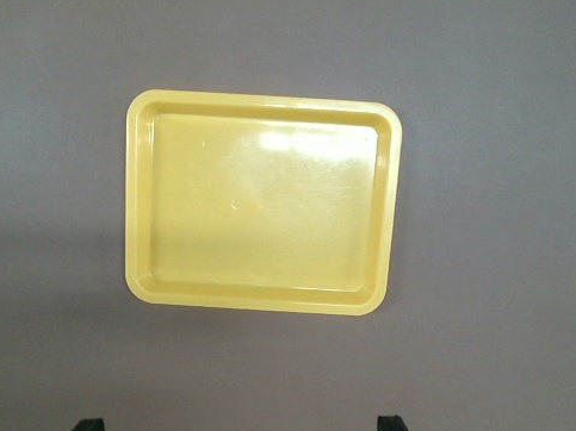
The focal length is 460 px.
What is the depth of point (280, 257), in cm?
60.8
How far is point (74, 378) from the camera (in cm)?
64.1
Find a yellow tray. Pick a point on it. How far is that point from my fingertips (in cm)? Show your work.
Where the fingertips would meet: at (241, 425), depth ≈ 16.4 cm
Yellow tray: at (262, 197), depth ≈ 59.6 cm
Ahead = object depth - fingertip depth = 59.6 - 16.4 = 43.2 cm
Right of the fingertips ≈ -0.1 cm
Down from the fingertips ≈ -13.8 cm
Total distance = √(ahead² + right² + down²) = √(43.2² + (-0.1)² + (-13.8)²) = 45.4 cm
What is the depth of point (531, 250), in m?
0.597
